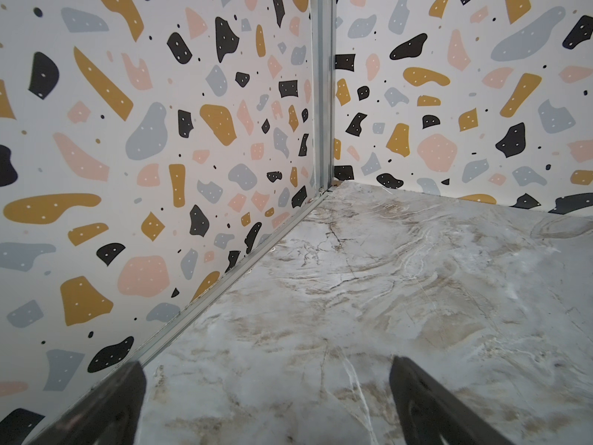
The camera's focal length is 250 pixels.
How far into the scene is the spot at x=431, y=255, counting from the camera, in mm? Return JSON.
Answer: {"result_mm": 327}
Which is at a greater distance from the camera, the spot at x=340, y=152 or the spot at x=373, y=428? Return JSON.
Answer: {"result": "spot at x=340, y=152"}
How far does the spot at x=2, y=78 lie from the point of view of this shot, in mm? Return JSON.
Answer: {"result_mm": 164}
